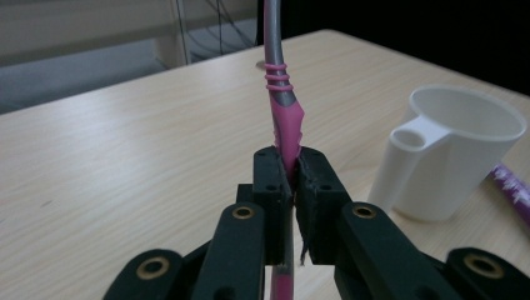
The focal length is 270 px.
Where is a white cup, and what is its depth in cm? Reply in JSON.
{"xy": [448, 160], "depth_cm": 19.2}
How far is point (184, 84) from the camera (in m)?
0.428
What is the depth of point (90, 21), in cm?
129.5
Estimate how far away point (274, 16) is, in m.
0.088
